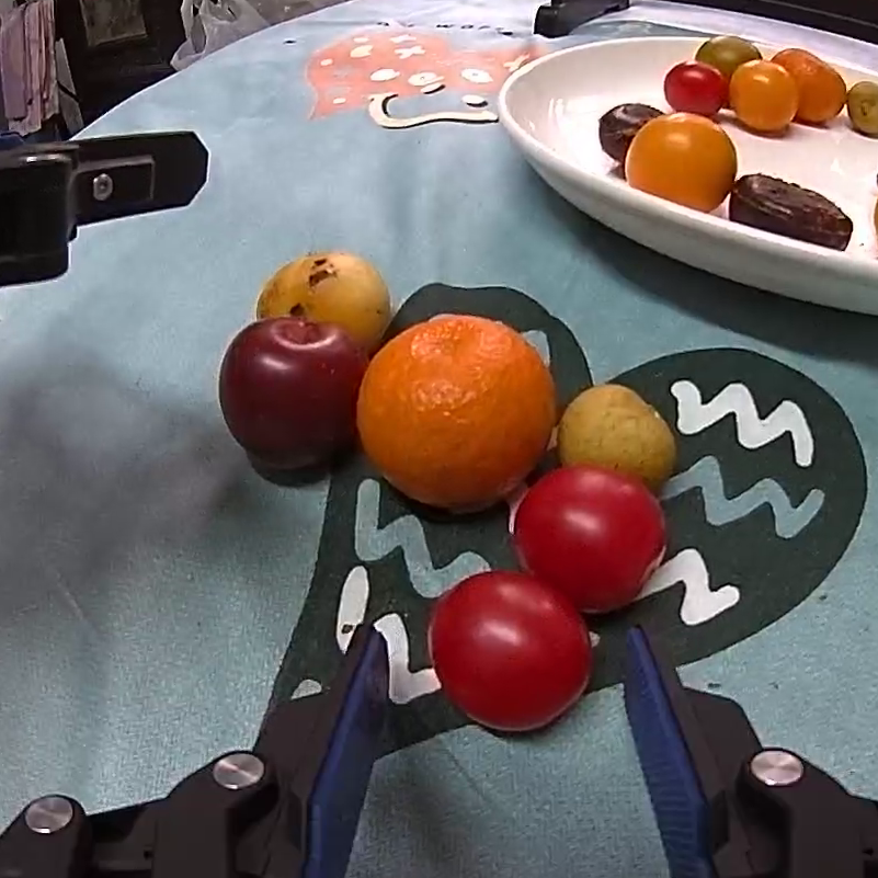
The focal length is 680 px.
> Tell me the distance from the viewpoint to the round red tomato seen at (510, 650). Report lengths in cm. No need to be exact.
The round red tomato seen at (510, 650) sits about 11 cm away.
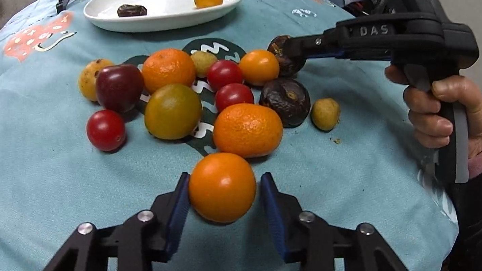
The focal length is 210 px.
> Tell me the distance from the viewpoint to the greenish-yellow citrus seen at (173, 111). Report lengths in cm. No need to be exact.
The greenish-yellow citrus seen at (173, 111) sits about 13 cm away.
